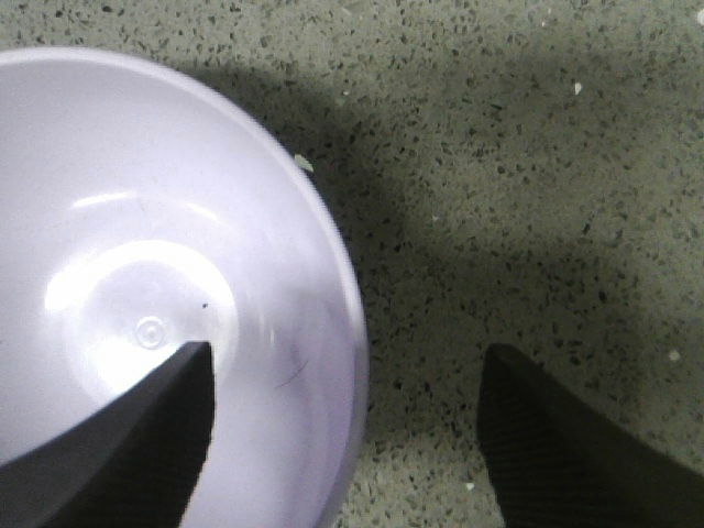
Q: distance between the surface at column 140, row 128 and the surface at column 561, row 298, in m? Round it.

approx. 0.13 m

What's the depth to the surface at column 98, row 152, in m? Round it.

approx. 0.14 m

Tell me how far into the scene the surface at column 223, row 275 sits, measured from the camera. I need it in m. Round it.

approx. 0.16 m

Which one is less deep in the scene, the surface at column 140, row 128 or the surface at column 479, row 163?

the surface at column 140, row 128

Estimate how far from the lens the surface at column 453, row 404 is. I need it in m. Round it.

approx. 0.17 m

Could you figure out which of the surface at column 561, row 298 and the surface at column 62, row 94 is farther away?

the surface at column 561, row 298

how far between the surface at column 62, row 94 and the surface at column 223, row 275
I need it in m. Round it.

approx. 0.06 m

